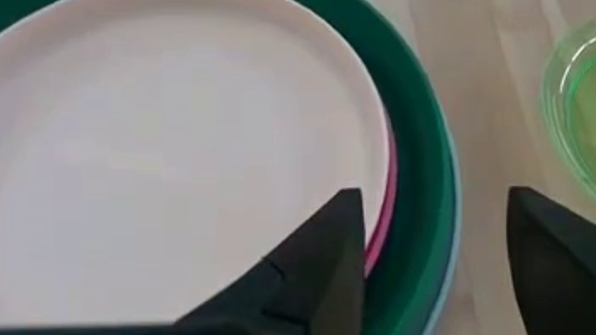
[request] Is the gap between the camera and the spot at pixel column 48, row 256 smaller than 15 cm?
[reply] No.
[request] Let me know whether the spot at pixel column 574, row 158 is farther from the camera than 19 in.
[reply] No.
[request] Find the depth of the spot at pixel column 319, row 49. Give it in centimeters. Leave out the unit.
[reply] 25.3
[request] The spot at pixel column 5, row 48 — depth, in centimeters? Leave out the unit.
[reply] 24.8
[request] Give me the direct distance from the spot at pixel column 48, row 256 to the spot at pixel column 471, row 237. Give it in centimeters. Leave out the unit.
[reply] 17.1
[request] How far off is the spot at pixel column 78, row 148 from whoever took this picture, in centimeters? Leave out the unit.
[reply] 24.3
